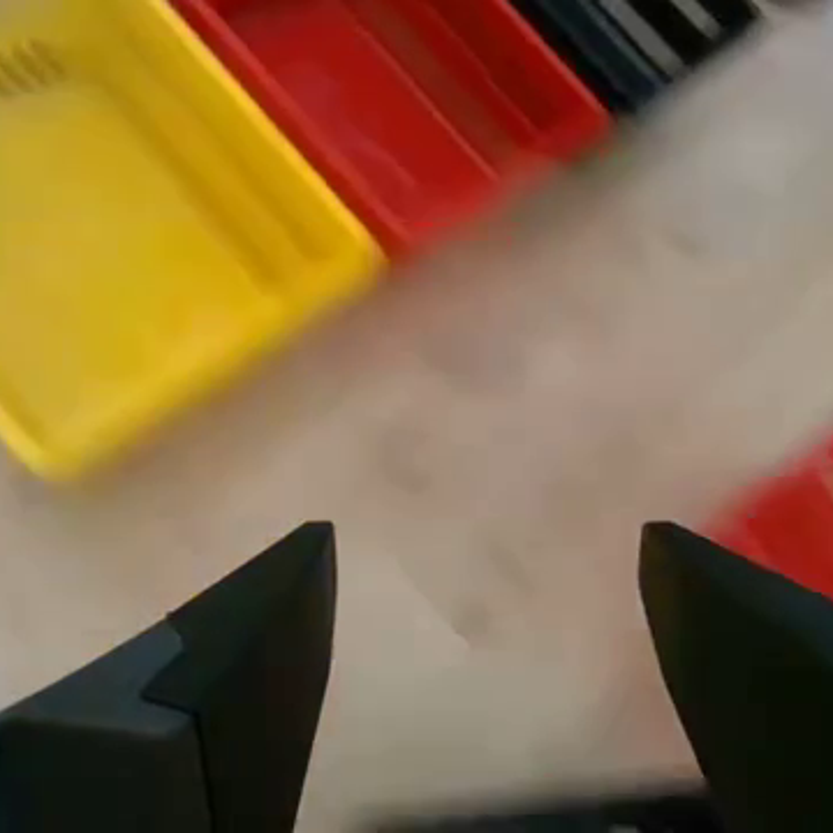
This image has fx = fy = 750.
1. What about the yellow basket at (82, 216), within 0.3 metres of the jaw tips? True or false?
true
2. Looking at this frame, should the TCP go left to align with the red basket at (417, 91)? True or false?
true
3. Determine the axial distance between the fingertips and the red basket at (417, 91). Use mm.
252 millimetres forward.
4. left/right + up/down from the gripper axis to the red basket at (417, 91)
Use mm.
12 millimetres left and 80 millimetres up.
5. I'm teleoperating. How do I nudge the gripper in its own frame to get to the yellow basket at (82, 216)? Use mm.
124 millimetres left, 36 millimetres up and 161 millimetres forward.
